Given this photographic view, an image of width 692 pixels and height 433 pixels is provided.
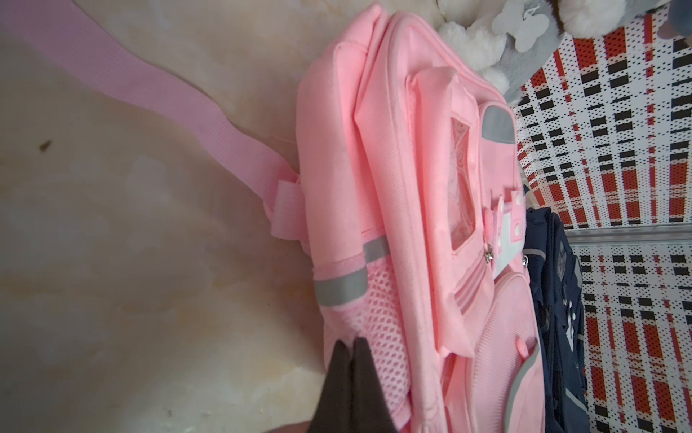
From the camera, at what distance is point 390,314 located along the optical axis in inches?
3.99

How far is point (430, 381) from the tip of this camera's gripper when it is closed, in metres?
0.040

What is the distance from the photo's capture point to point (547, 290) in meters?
0.404

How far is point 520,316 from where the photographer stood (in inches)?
9.88

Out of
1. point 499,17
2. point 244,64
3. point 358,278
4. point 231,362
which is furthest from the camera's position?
point 499,17

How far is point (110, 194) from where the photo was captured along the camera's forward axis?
0.100 m

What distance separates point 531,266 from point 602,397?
0.506 meters

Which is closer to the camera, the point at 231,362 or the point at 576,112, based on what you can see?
the point at 231,362

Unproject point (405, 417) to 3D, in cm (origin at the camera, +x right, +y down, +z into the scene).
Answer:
(2.5, 8.2, 10.4)

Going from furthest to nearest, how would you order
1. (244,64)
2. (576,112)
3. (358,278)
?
(576,112) > (244,64) > (358,278)

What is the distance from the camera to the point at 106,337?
0.094m

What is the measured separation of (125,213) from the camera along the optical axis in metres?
0.102

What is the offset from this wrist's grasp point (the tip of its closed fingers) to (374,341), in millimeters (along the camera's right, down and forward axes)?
(10, -3, 1)

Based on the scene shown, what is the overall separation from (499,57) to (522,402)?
13.88 inches

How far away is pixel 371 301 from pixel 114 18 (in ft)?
0.528

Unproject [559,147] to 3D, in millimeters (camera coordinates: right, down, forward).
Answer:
(497, -146, 571)

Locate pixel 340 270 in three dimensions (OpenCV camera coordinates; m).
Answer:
(-0.003, 0.019, 0.089)

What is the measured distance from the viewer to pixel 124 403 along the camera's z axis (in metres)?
0.095

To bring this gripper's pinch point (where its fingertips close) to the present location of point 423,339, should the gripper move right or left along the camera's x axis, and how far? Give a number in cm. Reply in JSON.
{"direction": "right", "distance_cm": 3.2}

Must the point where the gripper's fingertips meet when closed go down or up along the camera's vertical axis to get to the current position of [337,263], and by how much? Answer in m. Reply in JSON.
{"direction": "up", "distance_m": 0.033}

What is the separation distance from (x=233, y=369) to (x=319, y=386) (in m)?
0.059

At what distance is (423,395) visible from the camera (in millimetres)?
103

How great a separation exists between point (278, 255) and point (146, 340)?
0.219 feet

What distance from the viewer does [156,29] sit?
0.385 ft

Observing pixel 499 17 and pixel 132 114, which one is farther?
pixel 499 17

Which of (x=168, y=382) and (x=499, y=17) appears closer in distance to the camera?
(x=168, y=382)

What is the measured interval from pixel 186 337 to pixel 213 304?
0.63 inches
